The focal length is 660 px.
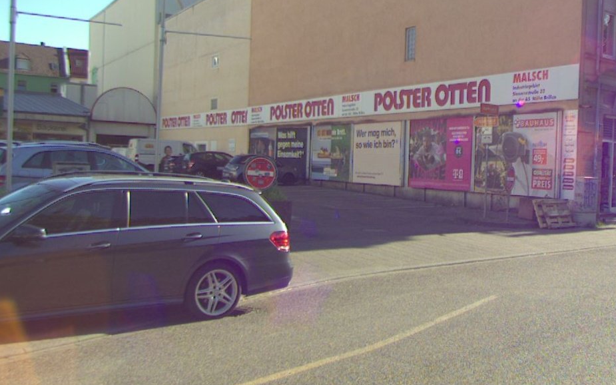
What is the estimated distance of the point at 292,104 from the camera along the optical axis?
3490 cm

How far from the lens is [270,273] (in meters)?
7.97

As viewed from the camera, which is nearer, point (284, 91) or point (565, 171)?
point (565, 171)

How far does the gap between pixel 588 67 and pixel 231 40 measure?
28.4 meters

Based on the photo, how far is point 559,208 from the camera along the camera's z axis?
17.7m

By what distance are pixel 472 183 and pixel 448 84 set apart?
3.79 meters

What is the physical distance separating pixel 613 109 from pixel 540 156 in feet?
8.73

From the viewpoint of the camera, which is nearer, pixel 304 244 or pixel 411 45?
pixel 304 244

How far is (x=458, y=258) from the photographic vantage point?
1201 centimetres

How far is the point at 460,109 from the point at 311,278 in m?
14.9

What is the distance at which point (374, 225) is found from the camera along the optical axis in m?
16.1

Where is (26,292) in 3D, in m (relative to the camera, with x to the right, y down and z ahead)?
(-2.60, 0.90, 6.59)

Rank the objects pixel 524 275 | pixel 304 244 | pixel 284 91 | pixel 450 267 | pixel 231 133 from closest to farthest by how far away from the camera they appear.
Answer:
pixel 524 275 < pixel 450 267 < pixel 304 244 < pixel 284 91 < pixel 231 133

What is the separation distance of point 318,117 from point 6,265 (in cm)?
2658

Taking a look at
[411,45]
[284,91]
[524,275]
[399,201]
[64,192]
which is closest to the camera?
[64,192]

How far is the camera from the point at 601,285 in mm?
9113

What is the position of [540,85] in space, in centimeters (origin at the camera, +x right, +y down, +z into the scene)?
(726, -321, 1986)

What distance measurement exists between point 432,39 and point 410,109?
2788 millimetres

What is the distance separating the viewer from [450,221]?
17.6m

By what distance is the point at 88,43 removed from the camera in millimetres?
82626

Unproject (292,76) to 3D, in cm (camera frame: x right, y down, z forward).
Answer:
(-72, -583, 3491)

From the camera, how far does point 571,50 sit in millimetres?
18838
